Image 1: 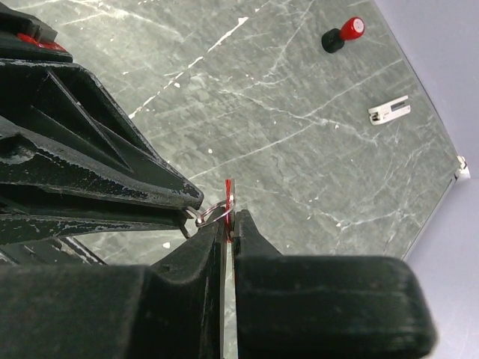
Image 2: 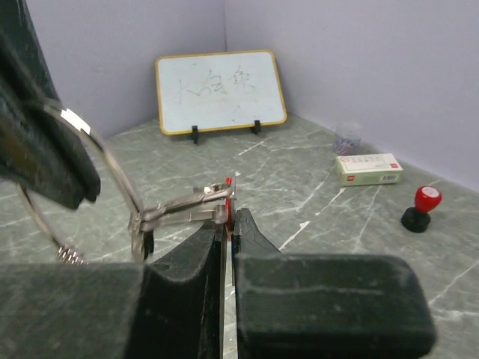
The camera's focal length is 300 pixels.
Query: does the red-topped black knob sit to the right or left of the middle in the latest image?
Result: right
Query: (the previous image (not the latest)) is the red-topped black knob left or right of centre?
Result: right
